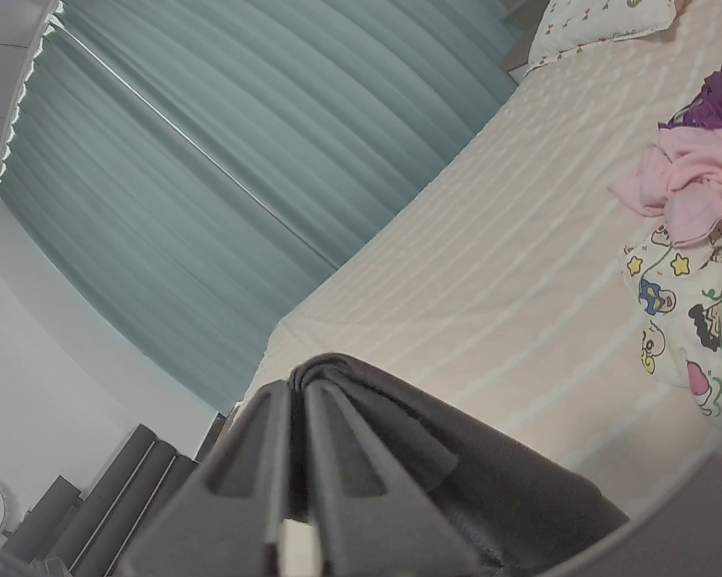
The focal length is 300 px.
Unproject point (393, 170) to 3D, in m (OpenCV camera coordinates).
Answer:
(0.175, -0.558, 1.392)

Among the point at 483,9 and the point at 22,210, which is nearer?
the point at 483,9

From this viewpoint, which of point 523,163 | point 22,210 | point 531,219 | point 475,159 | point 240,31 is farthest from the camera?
point 22,210

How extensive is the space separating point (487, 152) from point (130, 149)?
1.794 m

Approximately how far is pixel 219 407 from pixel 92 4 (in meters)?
3.140

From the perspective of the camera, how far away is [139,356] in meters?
1.938

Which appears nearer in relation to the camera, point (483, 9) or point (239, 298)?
point (483, 9)

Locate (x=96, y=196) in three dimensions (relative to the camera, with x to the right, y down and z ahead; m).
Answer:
(-1.695, -0.534, 1.377)

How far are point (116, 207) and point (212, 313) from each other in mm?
952

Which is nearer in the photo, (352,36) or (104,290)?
(352,36)

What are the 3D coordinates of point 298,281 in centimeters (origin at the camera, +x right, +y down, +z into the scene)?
(-35.2, -3.4, 167.7)

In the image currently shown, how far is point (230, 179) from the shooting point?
137.6 cm

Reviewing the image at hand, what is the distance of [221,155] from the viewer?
51.62 inches

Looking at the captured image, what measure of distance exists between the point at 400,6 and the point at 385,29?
0.146 metres

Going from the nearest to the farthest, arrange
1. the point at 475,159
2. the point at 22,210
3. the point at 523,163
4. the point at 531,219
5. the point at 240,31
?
1. the point at 531,219
2. the point at 523,163
3. the point at 475,159
4. the point at 240,31
5. the point at 22,210

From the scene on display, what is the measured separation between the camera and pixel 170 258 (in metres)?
1.610

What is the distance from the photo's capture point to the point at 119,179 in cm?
133.4

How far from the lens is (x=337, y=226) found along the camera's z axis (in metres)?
1.521

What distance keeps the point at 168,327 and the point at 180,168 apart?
117.3 cm

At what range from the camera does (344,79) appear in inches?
46.16

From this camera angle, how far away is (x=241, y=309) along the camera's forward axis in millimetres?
1787

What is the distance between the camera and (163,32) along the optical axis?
0.953 meters

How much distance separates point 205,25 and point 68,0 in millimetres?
1169
